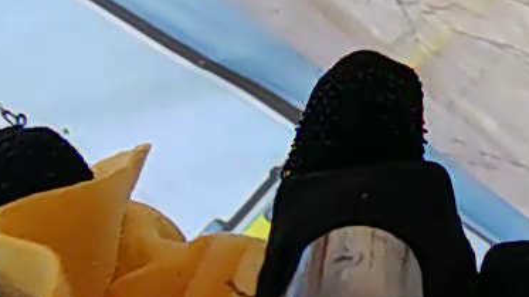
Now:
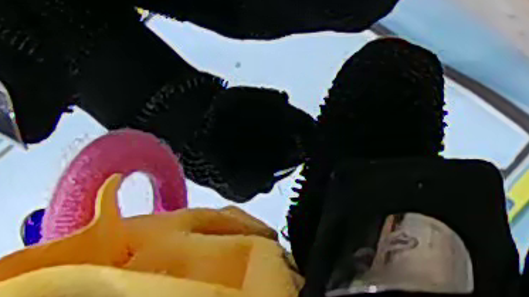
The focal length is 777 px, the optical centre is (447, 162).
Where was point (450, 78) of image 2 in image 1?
[220, 77]
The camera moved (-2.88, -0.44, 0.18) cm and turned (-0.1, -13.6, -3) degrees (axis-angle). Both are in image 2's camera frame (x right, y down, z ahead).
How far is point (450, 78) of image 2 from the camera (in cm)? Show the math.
Match in image 1: (220, 77)
Lens distortion: small
With the camera's turn undone = (220, 77) rotated by (0.1, 13.6, 3) degrees = (415, 72)
Disparity in x = 415 - 450 = -35 px
Pixels from centre = 415 - 447 = -32 px
Depth = (focal length * move right - pixels from centre * move ahead) / disparity = (777 * (-2.88) - (-32) * 0.18) / (-35) = (-2237.76 - (-5.76)) / (-35) = -2232 / (-35) = 63.8 cm
